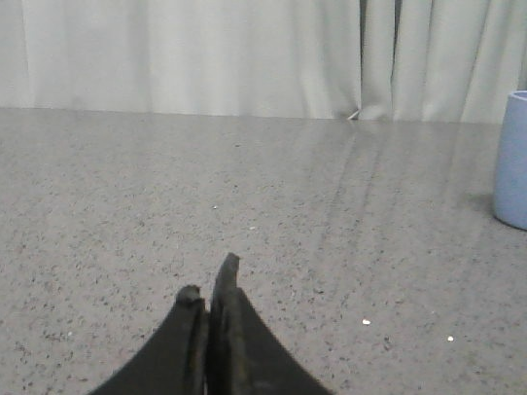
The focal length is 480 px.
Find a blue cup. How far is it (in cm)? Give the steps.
Position in the image: (510, 175)
Opposite edges: (510, 94), (510, 224)
Span in pixels = 224 - 94 = 130 px
Actual span ≈ 10.6 cm
Distance from the camera = focal length * actual span / span in pixels = 480 * 10.6 / 130 = 39.1 cm
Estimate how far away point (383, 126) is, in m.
0.750
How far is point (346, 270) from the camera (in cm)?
32.1
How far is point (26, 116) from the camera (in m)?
0.703
